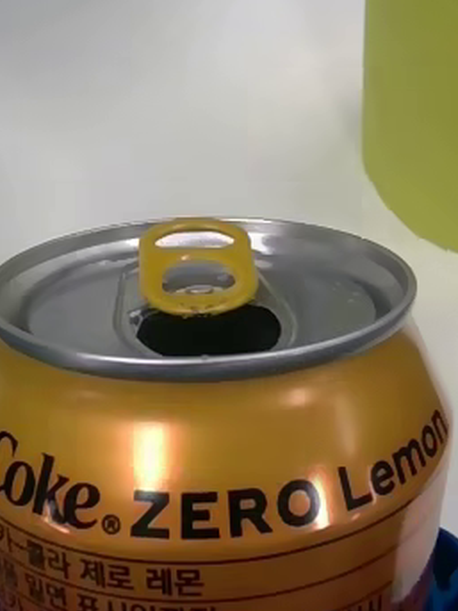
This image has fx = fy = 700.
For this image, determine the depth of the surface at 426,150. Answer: 33.1 cm
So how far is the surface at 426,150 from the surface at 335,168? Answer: 11.5 cm
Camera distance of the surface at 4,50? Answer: 49.4 cm
